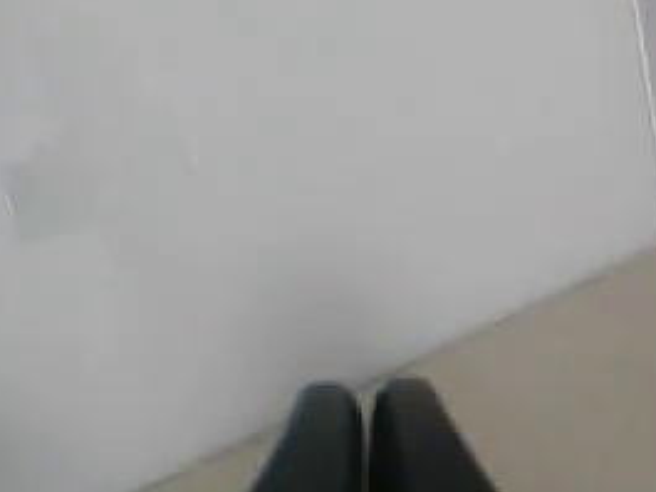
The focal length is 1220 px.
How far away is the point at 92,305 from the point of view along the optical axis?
0.864m

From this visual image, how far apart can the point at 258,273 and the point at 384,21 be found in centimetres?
20.9

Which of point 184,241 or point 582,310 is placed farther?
point 582,310

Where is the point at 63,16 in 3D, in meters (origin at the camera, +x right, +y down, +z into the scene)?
(-0.172, -0.150, 0.790)

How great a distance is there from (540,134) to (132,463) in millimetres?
407

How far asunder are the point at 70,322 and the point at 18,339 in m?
0.036

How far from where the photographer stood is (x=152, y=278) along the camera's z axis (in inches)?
34.48

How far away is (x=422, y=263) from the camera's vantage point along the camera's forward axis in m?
0.970

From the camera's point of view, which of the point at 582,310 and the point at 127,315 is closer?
the point at 127,315

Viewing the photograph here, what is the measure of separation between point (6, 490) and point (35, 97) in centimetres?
28.2

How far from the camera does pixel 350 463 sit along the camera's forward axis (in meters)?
0.100

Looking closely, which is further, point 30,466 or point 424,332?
point 424,332

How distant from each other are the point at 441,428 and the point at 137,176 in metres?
0.757

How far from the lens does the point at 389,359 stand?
98.5cm

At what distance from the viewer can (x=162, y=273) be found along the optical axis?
2.878ft

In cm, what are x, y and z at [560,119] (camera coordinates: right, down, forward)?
(19.0, -10.3, 98.5)

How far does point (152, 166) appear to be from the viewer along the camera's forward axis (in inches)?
33.40

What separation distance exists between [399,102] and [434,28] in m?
0.062

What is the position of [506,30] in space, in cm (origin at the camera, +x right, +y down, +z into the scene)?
(13.9, -16.8, 93.5)

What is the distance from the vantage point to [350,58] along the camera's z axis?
0.884 meters

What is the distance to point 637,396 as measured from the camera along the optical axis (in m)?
0.905
